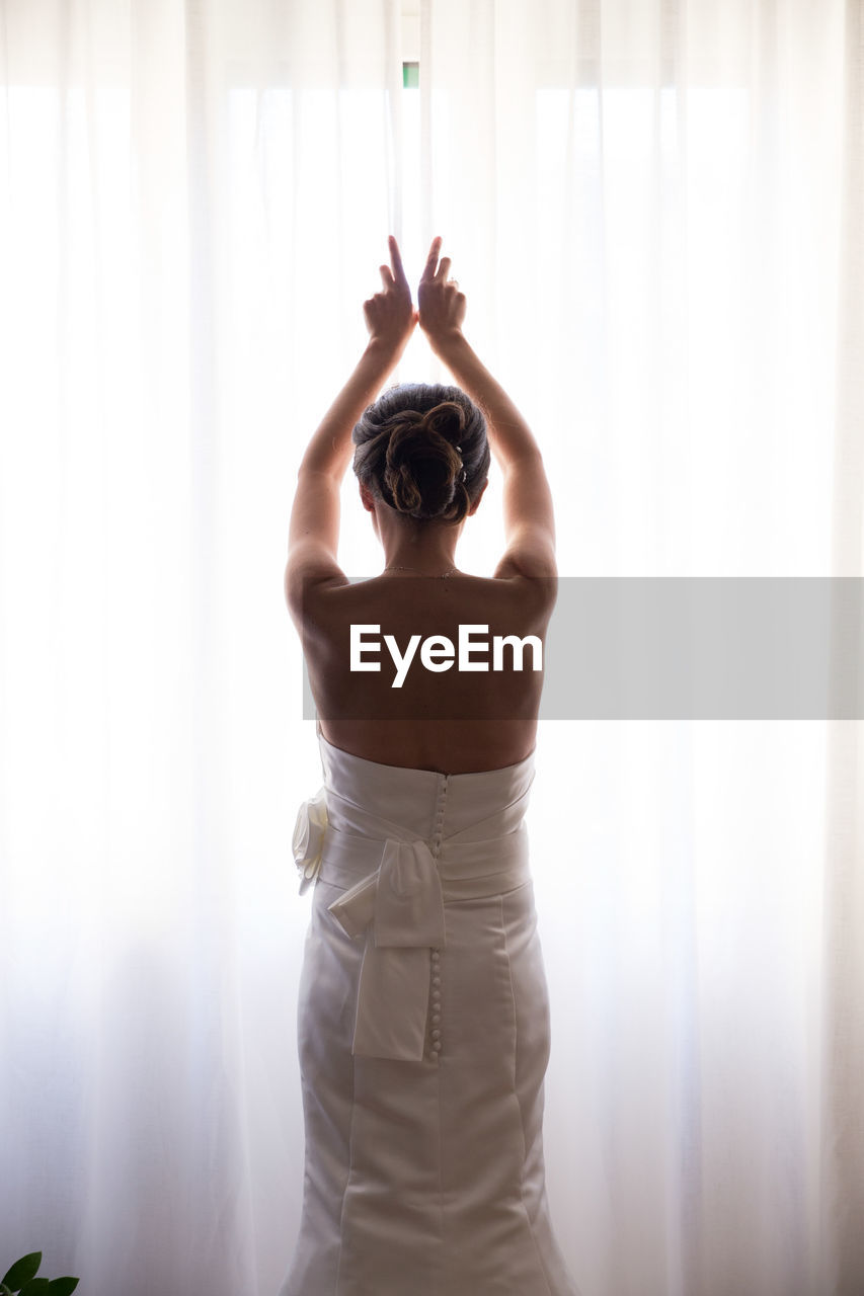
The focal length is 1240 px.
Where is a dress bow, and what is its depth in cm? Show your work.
Location: (393, 949)
Edge pixels: (388, 1055), (401, 842)
Span in the image = √((401 − 388)² + (1055 − 842)²) = 213 px
Real span ≈ 28.0 cm
Depth = focal length × real span ÷ span in the image = 1240 × 28.0 ÷ 213 = 163.0 cm
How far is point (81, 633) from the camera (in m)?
2.11
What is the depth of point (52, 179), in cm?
206.6
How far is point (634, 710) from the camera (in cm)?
207.7
